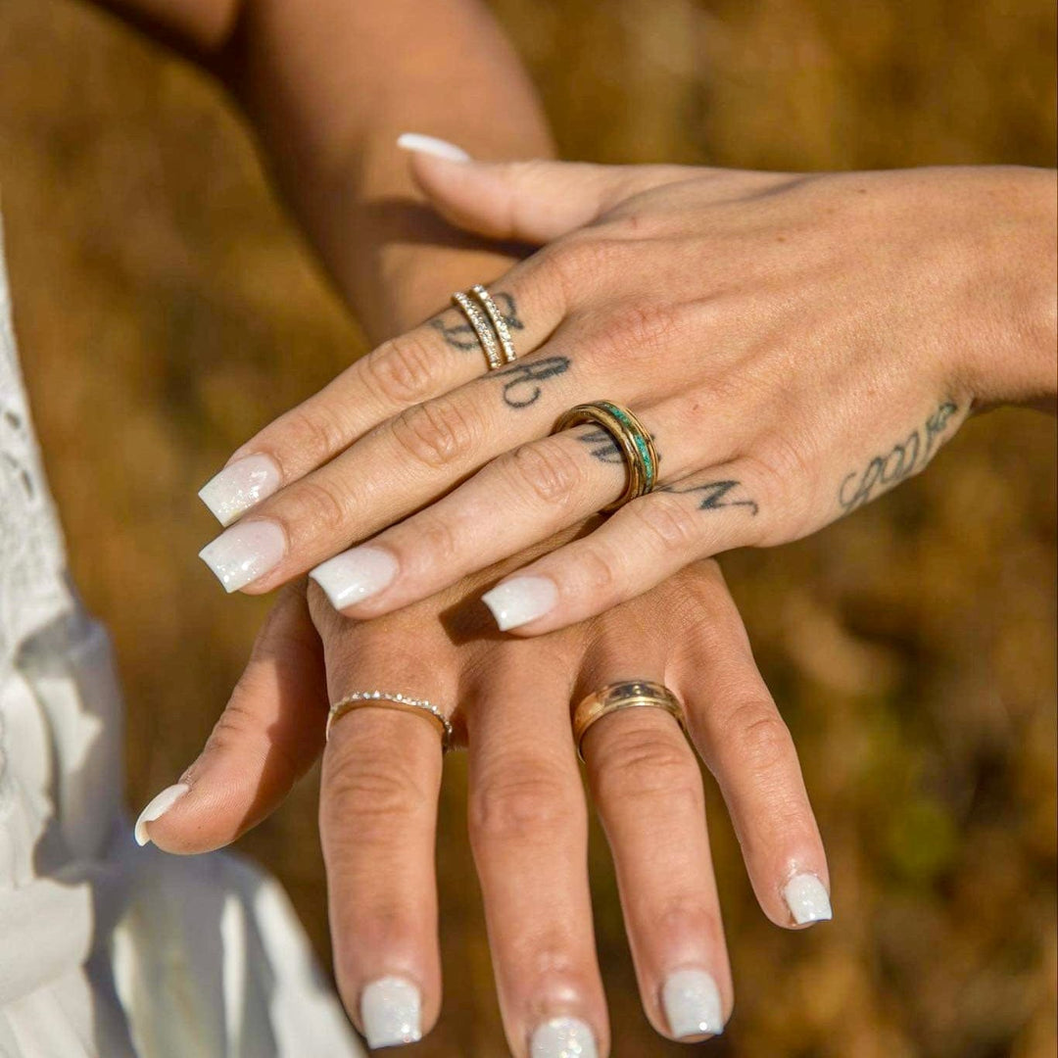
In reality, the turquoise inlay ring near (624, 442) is 1.9 centimeters wide.
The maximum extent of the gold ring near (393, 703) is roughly 1.9 centimeters.
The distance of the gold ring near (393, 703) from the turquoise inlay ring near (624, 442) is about 6.3 centimeters.
